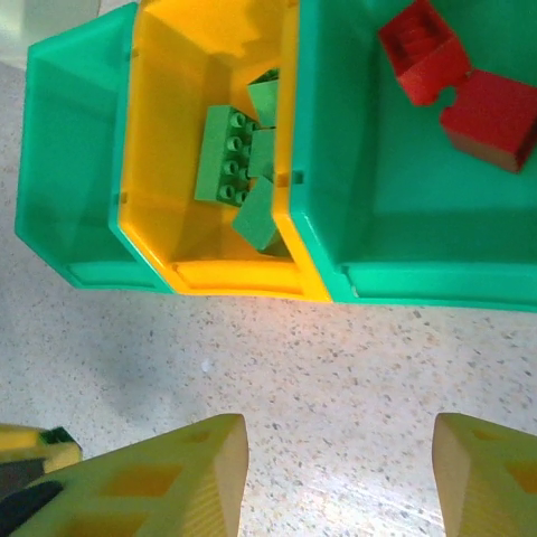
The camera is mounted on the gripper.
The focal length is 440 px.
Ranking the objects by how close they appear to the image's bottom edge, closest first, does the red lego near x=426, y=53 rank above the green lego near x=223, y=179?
No

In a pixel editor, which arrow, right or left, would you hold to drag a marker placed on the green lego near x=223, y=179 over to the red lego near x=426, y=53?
Right

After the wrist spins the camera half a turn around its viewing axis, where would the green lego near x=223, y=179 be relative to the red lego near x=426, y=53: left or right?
Right

